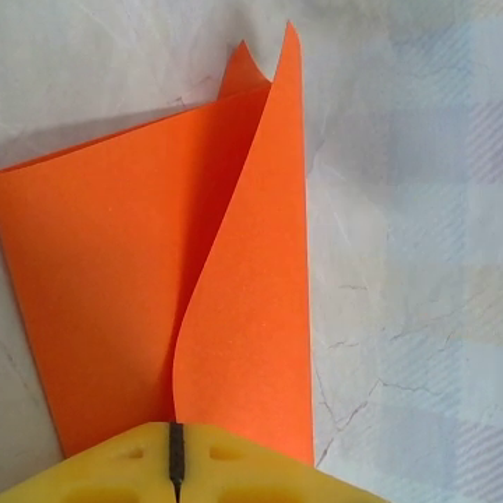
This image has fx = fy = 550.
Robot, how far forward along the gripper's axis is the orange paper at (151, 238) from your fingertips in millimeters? Along the tool axis, the orange paper sits beyond the tool tip by 16 millimetres.
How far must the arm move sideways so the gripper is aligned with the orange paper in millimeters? The lateral offset of the orange paper from the gripper fingertips is 4 millimetres left.
